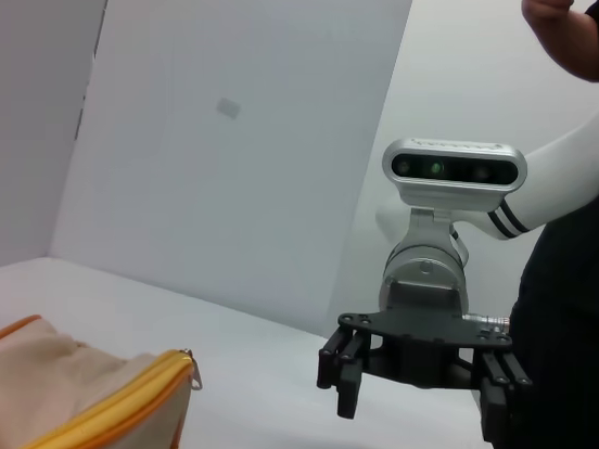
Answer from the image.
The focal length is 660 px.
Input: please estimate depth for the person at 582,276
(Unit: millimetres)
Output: I'd say 850 millimetres.
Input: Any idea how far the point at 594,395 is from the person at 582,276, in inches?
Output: Roughly 5.8 inches in a straight line.
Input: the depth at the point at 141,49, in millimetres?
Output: About 890 millimetres from the camera.
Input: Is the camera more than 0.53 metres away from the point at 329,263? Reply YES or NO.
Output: YES
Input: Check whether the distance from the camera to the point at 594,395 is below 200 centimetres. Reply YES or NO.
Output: YES
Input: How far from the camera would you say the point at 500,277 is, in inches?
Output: I'd estimate 71.2 inches.
